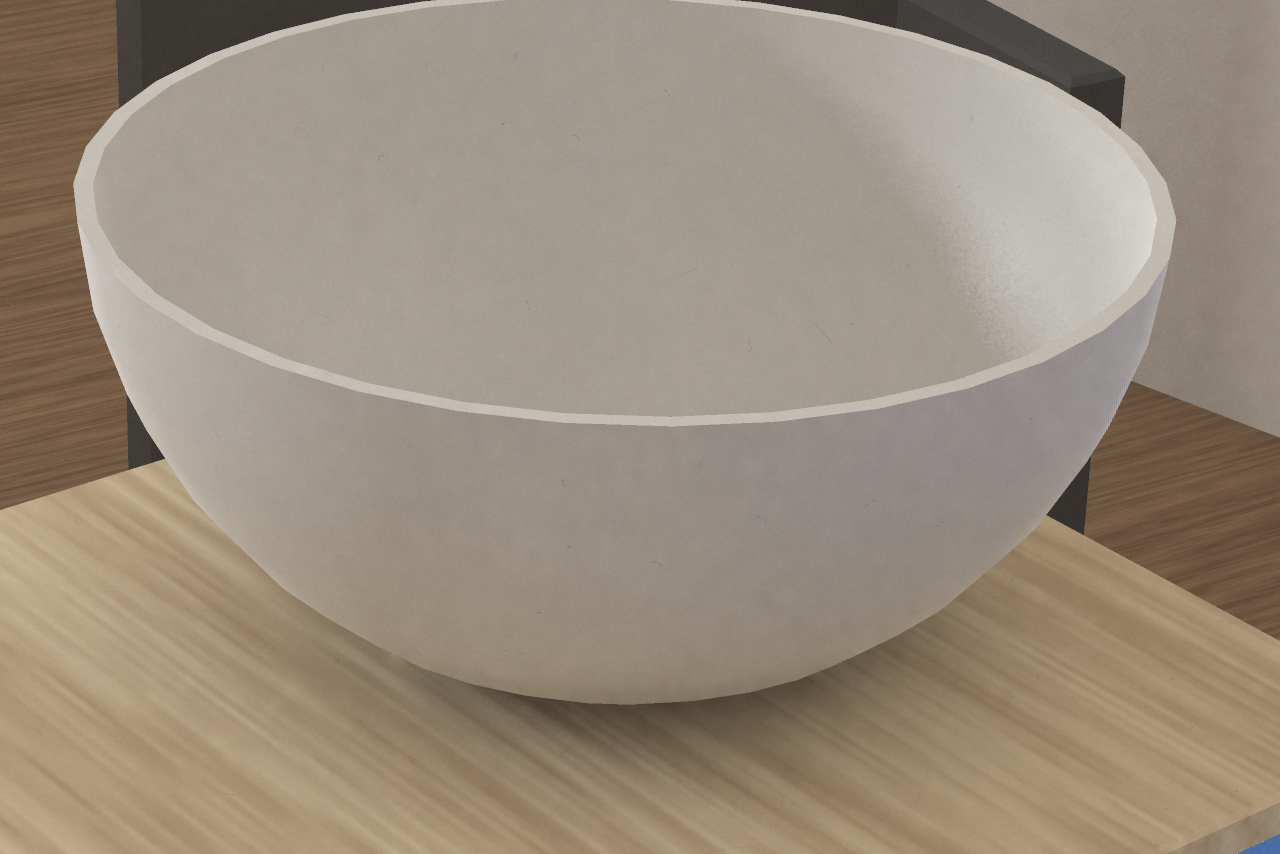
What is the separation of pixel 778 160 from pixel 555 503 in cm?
16.1

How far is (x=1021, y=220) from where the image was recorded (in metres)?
0.688

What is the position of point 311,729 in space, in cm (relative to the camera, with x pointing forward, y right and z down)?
(63.0, -5.1, 4.7)

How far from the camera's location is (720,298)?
0.718m

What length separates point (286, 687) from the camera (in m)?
0.641

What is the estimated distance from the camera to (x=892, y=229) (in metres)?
0.708

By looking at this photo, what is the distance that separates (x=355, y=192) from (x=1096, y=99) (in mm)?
1570

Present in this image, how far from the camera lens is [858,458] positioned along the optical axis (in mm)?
575

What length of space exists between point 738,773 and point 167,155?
0.471 ft

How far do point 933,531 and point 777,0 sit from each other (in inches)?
82.73

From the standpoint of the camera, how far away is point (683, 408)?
712mm

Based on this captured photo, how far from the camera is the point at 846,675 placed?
650 millimetres

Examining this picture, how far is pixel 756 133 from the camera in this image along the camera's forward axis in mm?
718

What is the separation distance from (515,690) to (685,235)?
0.126 m

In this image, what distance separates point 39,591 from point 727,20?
157 millimetres

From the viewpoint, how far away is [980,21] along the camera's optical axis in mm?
2305

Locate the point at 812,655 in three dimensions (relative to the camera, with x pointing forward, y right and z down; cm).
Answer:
(61.2, 2.6, 3.4)

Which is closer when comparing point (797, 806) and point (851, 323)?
point (797, 806)

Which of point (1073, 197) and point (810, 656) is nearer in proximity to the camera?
point (810, 656)

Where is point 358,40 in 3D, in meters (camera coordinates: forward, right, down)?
(0.703, -0.049, -0.067)

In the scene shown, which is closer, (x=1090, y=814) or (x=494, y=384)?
(x=1090, y=814)
